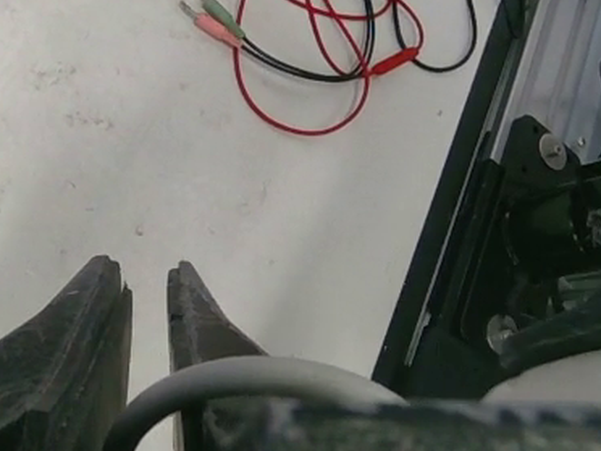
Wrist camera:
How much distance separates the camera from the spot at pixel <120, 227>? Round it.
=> around 38 cm
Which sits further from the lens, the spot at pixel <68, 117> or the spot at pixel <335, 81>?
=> the spot at pixel <335, 81>
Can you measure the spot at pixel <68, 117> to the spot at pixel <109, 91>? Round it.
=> around 3 cm
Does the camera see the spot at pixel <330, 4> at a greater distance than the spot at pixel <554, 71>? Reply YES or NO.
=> NO
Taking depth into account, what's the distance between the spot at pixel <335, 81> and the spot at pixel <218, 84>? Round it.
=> around 8 cm
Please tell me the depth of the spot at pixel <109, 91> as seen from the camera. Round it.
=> around 39 cm
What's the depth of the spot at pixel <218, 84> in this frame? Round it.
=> around 44 cm
